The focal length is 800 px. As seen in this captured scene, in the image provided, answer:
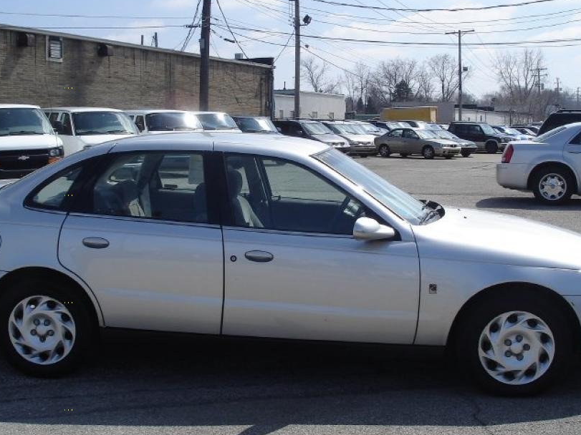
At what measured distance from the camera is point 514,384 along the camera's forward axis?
4.83 meters

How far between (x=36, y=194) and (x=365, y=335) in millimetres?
2348

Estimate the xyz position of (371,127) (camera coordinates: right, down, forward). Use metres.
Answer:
(4.12, -4.58, 40.65)

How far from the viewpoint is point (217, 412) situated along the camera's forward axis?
467cm

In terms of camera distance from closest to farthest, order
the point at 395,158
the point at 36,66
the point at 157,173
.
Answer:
1. the point at 157,173
2. the point at 36,66
3. the point at 395,158

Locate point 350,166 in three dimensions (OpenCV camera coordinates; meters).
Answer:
(0.42, -0.36, 5.54)

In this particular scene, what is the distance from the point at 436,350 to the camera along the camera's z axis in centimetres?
488

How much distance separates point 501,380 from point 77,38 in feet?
88.4

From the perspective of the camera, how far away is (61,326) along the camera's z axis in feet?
16.8

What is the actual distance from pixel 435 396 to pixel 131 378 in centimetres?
197

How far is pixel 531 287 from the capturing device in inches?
188

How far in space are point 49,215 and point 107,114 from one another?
14088 mm

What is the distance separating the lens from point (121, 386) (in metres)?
5.08

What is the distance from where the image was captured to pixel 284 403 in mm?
4810

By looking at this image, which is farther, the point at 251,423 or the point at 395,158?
the point at 395,158

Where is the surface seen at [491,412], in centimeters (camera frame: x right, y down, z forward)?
(118, 114, 466)

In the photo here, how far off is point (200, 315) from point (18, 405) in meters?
1.20

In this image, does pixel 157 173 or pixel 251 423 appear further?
pixel 157 173

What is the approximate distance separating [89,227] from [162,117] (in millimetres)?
15949

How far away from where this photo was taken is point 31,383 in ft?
16.8

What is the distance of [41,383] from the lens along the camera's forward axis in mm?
5126

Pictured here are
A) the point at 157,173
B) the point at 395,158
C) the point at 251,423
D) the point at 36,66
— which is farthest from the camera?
the point at 395,158
